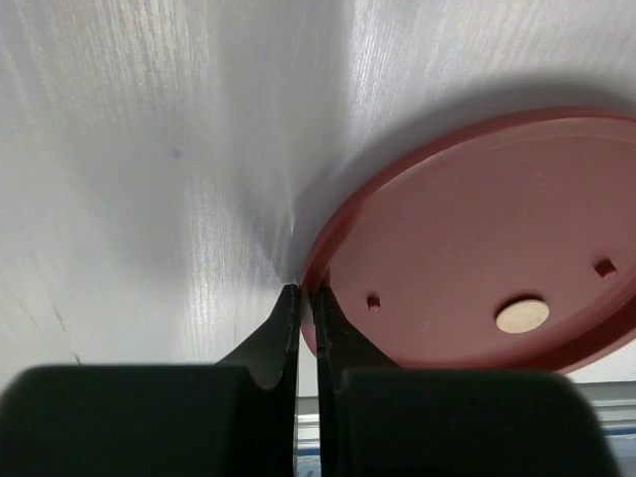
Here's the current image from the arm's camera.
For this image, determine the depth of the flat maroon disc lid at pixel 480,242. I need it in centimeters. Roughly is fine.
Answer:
14 cm
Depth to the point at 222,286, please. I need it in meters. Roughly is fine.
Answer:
0.15 m
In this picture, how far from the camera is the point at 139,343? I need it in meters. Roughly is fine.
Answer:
0.17 m
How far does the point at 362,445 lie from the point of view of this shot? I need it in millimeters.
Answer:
31 mm
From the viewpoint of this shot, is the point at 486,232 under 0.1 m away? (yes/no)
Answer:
No
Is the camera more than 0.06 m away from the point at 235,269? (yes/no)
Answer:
Yes
